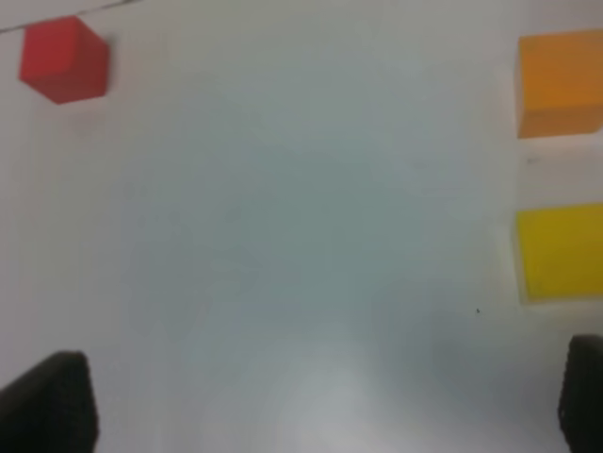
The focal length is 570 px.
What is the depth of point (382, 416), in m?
0.298
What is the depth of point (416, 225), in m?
0.318
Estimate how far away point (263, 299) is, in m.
0.332
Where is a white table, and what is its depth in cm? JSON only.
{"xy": [301, 236], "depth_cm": 33.5}
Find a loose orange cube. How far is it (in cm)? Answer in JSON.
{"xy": [560, 82], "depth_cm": 28.0}
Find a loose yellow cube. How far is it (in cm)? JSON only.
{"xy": [560, 250], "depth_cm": 26.1}
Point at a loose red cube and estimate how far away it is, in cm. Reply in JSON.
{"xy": [64, 58], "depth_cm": 36.3}
